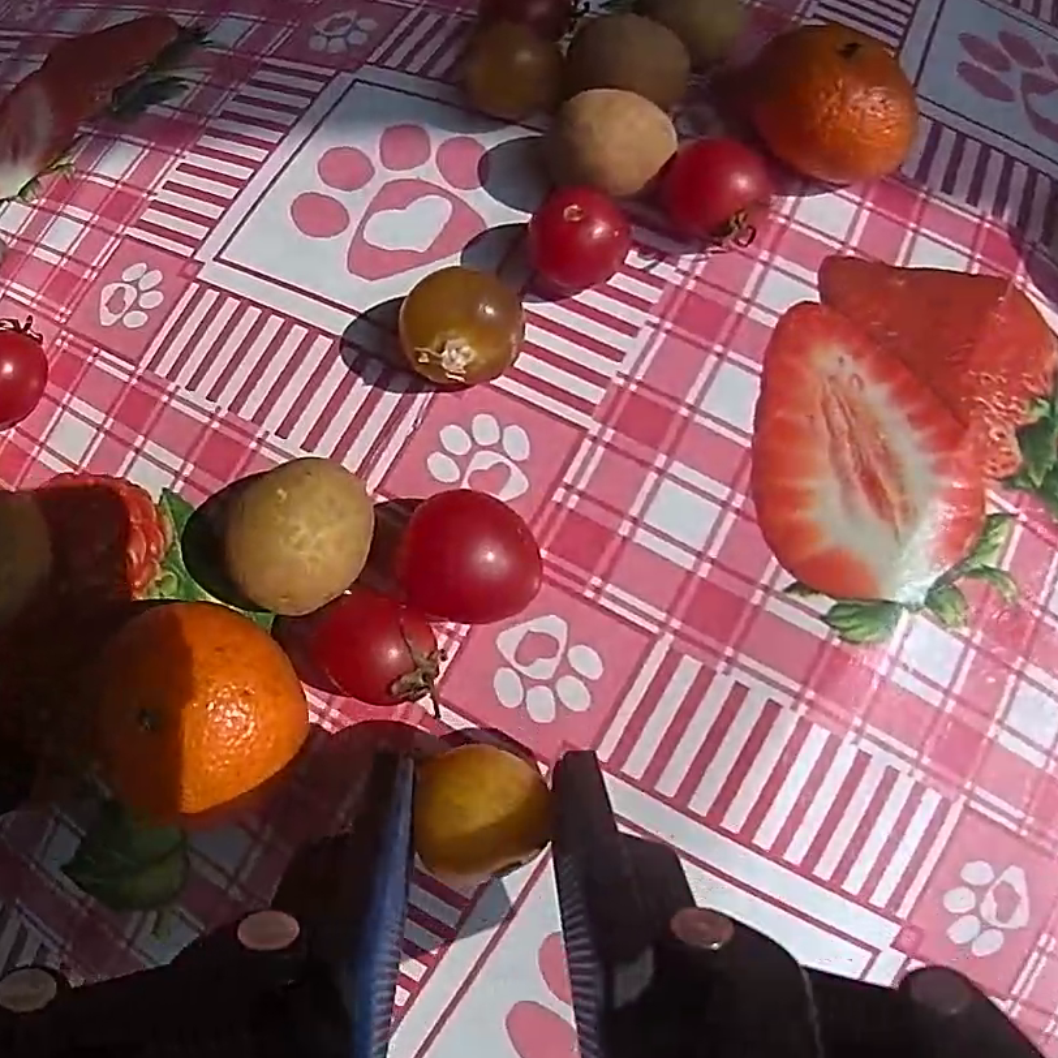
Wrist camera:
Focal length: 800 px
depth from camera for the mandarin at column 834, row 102 About 125 millimeters
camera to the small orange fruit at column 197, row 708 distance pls About 118 millimeters
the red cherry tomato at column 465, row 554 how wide About 24 millimeters
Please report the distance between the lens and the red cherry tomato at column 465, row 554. About 128 millimeters
